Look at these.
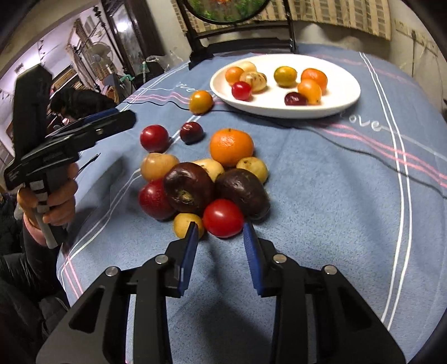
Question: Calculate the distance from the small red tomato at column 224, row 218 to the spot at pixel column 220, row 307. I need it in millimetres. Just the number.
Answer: 69

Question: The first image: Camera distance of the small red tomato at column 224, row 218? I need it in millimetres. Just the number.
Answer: 123

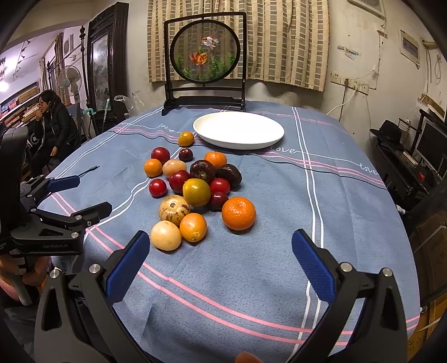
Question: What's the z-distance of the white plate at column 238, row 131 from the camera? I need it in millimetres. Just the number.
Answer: 496

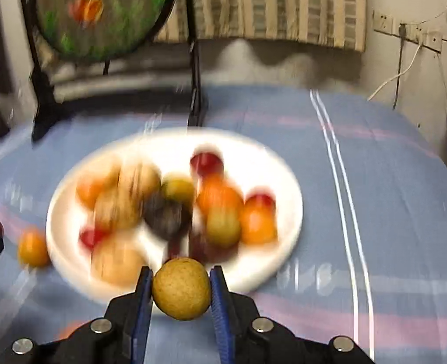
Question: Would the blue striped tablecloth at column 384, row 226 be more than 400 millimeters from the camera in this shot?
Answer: No

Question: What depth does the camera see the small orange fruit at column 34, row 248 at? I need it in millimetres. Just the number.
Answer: 202

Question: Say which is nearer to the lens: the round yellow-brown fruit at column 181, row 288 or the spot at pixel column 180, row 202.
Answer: round yellow-brown fruit at column 181, row 288

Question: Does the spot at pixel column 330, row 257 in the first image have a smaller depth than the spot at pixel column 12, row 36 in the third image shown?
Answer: Yes

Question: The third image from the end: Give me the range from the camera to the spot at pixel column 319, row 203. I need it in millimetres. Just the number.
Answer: 126

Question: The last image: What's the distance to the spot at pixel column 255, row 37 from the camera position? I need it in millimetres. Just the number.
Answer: 885

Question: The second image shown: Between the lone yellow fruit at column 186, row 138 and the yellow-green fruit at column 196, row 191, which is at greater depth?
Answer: lone yellow fruit

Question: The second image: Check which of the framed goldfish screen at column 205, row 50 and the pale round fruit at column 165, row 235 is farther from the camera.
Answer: framed goldfish screen

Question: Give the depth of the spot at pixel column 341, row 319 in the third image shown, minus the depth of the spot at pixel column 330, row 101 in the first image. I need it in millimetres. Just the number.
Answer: -27

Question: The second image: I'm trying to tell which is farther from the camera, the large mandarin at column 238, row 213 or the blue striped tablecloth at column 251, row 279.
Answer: large mandarin

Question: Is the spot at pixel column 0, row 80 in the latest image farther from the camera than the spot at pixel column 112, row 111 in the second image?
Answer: No

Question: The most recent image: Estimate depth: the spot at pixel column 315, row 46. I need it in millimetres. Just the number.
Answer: 928

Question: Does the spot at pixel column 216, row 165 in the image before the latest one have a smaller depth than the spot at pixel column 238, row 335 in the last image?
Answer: No

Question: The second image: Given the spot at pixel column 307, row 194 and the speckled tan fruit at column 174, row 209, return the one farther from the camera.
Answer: spot at pixel column 307, row 194

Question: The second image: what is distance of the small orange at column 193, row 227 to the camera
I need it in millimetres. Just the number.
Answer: 201

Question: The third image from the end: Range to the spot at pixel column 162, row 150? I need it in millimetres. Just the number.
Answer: 238

